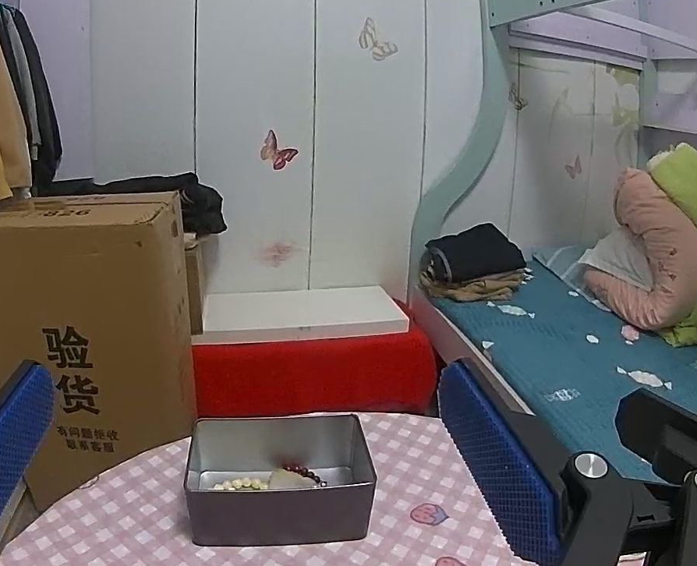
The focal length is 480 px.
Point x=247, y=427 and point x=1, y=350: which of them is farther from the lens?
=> Point x=1, y=350
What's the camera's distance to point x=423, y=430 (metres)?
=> 0.51m
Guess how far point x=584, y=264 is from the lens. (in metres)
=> 1.65m
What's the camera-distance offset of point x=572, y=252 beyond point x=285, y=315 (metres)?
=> 0.31m
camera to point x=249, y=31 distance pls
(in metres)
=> 1.42m
